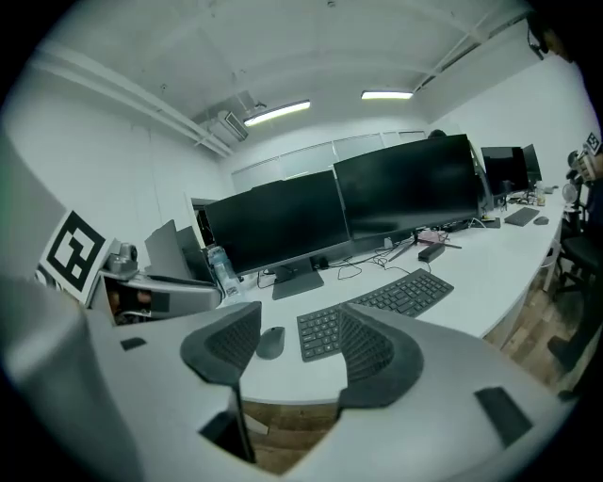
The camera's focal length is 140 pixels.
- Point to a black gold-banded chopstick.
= Black gold-banded chopstick not visible
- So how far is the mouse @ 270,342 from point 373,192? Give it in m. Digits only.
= 0.63
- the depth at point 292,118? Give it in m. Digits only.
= 2.60
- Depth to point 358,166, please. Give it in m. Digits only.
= 0.52
